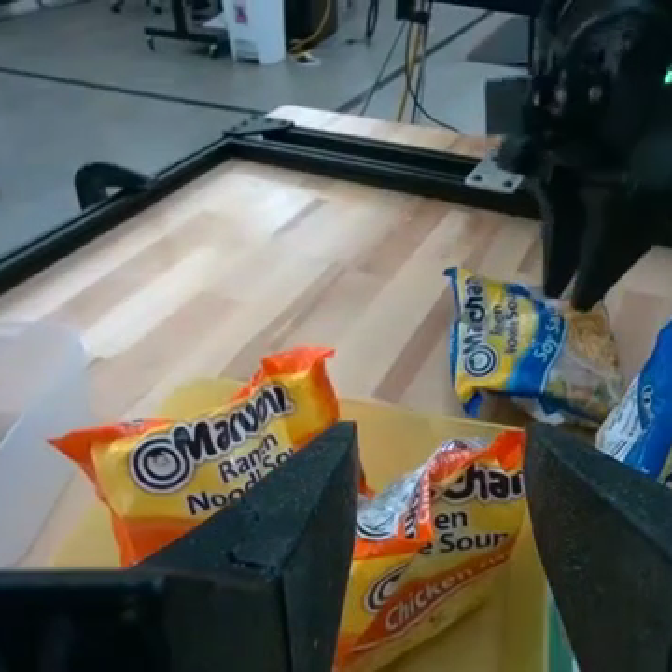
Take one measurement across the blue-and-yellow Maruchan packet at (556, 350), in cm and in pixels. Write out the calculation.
True span: about 10.5 cm
Edge pixels: (450, 340), (615, 356)
Apparent span = sqrt((615 - 450)^2 + (356 - 340)^2) = 166 px
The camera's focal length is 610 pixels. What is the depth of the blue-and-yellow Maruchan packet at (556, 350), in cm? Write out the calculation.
Distance = focal length * true span / apparent span = 610 * 10.5 / 166 = 38.6 cm
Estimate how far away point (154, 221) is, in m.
0.57
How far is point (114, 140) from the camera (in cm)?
291.6
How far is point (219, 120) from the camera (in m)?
3.13
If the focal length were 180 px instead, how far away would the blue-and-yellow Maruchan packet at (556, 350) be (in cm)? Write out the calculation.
Distance = focal length * true span / apparent span = 180 * 10.5 / 166 = 11.4 cm
